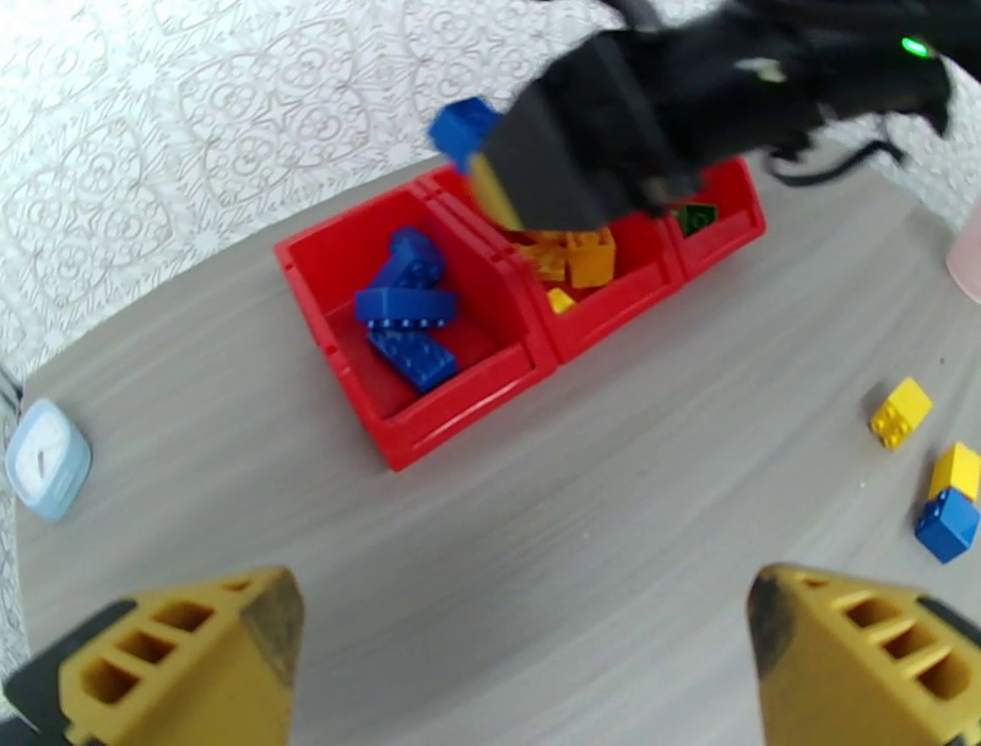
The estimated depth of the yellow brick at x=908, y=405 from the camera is 11 inches.
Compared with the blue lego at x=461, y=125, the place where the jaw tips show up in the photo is lower.
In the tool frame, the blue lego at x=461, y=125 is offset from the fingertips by 1 inch left, 3 inches up and 7 inches forward.
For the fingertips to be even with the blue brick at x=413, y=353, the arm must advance 10 inches.
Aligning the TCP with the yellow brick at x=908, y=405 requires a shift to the right.
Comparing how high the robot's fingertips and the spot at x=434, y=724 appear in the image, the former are higher.
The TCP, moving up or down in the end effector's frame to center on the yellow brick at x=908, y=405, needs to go 3 inches down.
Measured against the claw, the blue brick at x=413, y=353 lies left.
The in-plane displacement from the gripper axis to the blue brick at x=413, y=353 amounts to 3 inches left and 3 inches down.
